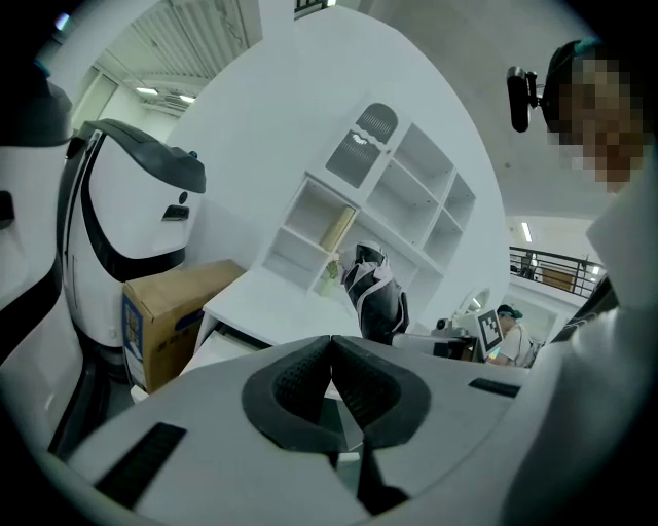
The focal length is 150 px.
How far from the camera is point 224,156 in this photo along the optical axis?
0.78m

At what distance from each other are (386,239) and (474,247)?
1.11 m

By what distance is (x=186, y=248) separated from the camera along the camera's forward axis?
83.7 cm

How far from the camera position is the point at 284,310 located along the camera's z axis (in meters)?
0.55

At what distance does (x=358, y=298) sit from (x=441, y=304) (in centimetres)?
150.7

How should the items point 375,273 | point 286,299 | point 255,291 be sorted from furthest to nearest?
point 286,299
point 255,291
point 375,273

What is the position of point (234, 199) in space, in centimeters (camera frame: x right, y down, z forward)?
(-59.2, -38.7, 84.8)

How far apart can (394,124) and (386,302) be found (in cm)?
97.1

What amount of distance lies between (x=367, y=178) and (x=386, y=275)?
0.65m

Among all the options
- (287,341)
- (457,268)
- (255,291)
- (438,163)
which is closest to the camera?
(287,341)

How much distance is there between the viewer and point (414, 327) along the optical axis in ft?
3.08

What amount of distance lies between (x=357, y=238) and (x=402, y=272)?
1.492 ft

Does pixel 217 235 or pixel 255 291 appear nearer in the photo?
pixel 255 291

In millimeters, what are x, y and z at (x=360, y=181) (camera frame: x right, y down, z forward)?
(147, -384, 687)

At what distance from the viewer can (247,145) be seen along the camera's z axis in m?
0.79

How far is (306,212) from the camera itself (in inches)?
35.64

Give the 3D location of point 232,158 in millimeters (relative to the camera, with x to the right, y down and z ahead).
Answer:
(-620, -661, 795)

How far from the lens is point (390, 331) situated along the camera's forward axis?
19.5 centimetres

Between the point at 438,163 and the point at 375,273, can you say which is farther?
the point at 438,163

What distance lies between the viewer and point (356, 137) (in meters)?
0.64

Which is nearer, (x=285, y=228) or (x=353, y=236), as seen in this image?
(x=285, y=228)

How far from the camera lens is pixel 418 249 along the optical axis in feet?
2.72

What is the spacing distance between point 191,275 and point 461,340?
0.80 m
